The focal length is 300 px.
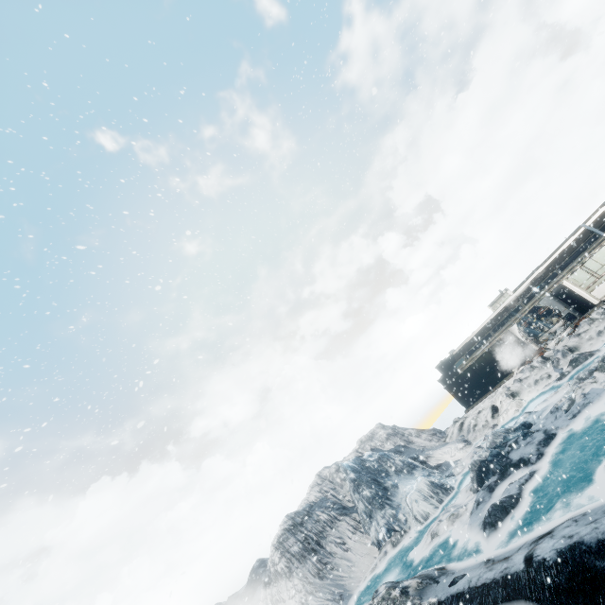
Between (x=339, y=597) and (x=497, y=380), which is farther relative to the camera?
(x=497, y=380)

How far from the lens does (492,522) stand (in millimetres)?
11352

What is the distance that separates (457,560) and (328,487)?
16319 millimetres

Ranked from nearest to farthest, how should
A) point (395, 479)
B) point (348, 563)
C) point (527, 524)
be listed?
point (527, 524)
point (348, 563)
point (395, 479)

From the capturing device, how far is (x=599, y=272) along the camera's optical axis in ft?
73.3

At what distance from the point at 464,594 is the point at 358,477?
15.3m

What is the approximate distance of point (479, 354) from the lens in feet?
94.4

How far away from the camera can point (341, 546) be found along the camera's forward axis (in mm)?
20391

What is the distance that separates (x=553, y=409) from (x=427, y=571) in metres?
10.1

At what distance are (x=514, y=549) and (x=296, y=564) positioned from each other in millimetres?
15264

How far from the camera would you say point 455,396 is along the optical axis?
1201 inches

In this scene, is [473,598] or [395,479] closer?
[473,598]

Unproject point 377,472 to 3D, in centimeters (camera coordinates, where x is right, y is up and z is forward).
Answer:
(605, -1366, 2434)

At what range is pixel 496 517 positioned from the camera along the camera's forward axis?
11.4 metres

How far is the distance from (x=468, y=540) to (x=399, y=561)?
5.89 m

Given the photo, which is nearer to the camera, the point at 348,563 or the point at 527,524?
the point at 527,524

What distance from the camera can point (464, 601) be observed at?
902 cm

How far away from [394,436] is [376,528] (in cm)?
1010

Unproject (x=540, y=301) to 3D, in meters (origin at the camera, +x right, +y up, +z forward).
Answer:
(19.30, 0.12, 24.56)

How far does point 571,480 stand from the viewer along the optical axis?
10.6m

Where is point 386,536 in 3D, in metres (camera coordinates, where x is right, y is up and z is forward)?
(5.19, -14.51, 18.77)

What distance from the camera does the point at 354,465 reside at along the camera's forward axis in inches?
1006

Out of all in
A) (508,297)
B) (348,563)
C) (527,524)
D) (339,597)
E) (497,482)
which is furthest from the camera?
(508,297)
